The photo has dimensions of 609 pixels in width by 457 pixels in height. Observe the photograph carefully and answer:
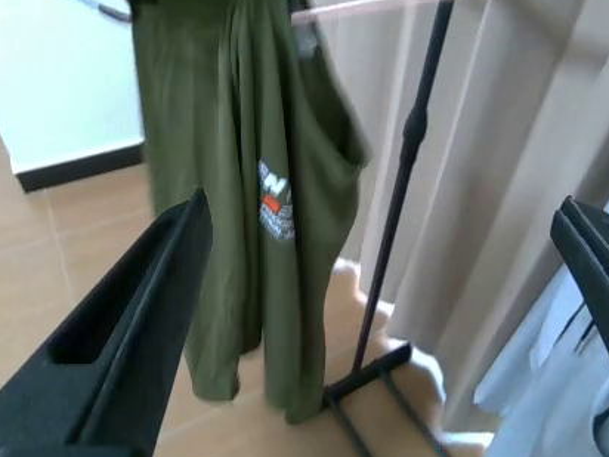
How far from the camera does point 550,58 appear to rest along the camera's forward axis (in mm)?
569

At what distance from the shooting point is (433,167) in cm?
96.2

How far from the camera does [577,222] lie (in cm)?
12.3

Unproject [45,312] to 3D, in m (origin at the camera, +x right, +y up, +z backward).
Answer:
(-0.742, -0.244, -1.433)

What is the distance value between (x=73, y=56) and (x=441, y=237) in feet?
4.438

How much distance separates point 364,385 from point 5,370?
943mm

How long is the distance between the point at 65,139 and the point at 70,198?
0.715ft

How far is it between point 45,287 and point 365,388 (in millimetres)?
1004

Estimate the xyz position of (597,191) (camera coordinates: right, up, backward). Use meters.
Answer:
(0.365, 0.046, -0.557)

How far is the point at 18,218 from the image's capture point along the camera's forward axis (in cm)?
170.3

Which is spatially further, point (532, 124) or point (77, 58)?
point (77, 58)

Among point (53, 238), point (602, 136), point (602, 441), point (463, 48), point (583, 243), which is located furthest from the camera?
point (53, 238)

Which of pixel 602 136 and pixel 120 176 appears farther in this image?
pixel 120 176

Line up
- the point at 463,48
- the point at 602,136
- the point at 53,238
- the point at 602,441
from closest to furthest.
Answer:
the point at 602,441
the point at 602,136
the point at 463,48
the point at 53,238

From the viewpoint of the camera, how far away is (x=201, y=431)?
1172 millimetres

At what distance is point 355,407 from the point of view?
1202 millimetres

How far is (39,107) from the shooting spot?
5.507ft

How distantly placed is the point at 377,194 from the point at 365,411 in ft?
1.822

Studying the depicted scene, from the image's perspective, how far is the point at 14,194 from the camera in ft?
5.857

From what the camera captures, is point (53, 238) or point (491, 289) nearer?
point (491, 289)

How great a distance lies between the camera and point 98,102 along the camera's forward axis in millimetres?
1770

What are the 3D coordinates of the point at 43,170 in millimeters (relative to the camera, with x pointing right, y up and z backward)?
(-927, 206, -1787)

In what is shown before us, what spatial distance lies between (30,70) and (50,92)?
0.093m
